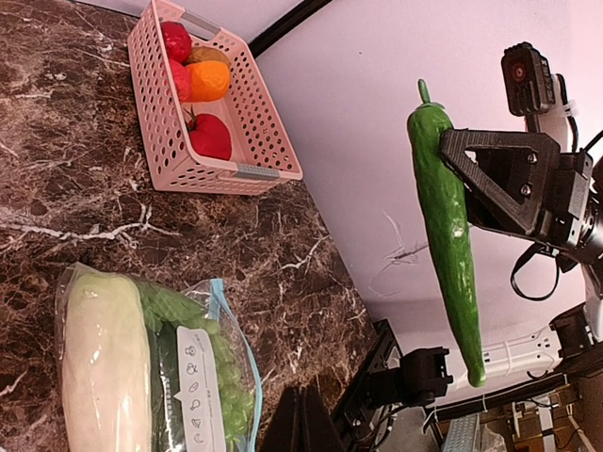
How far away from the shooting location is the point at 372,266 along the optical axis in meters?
0.698

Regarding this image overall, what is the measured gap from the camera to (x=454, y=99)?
0.553m

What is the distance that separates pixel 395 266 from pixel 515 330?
31.8cm

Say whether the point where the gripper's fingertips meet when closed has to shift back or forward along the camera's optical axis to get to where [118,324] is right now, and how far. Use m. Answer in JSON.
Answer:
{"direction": "forward", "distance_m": 0.094}

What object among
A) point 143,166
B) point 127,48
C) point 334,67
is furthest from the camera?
point 334,67

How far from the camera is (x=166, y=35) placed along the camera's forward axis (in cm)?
36.8

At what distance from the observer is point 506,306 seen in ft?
1.870

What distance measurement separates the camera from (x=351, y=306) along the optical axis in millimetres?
594

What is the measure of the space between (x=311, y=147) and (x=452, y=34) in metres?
0.405

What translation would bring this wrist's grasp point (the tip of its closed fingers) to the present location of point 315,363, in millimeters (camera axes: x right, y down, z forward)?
(29, 143, 344)

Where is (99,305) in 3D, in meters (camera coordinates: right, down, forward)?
(-0.130, 0.053, 0.186)

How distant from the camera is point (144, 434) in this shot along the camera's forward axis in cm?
16.5

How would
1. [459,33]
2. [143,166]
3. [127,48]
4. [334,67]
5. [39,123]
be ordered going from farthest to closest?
[334,67]
[459,33]
[127,48]
[143,166]
[39,123]

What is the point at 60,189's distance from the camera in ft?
0.807

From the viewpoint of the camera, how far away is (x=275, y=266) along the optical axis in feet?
1.519

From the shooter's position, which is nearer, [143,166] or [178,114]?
[178,114]

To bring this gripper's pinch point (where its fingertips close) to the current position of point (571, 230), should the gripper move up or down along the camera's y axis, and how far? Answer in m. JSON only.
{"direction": "up", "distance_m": 0.052}

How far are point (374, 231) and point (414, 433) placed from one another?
47.0 cm

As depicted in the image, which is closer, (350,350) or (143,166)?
(143,166)

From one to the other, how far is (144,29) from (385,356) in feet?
2.358

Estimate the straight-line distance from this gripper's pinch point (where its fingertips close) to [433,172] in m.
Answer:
0.139

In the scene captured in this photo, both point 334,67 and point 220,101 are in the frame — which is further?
point 334,67

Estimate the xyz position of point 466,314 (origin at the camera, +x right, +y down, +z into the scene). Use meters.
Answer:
(0.105, 0.053, 0.172)

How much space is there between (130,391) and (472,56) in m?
0.728

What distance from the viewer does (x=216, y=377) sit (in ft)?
0.763

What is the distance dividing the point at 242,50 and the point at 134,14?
8.42 inches

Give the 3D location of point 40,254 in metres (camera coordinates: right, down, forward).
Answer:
(-0.209, 0.023, 0.210)
